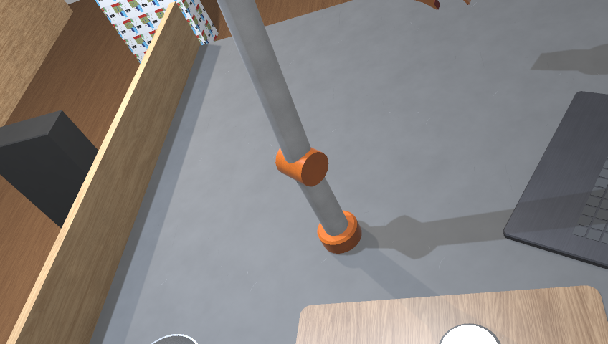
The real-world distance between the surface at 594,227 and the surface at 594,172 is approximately 105 mm.
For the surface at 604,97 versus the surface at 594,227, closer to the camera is the surface at 594,227.
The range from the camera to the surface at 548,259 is 787 mm.
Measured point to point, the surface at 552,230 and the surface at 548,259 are 45 mm apart.
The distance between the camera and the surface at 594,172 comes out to 841 mm.
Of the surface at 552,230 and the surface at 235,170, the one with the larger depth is the surface at 235,170.
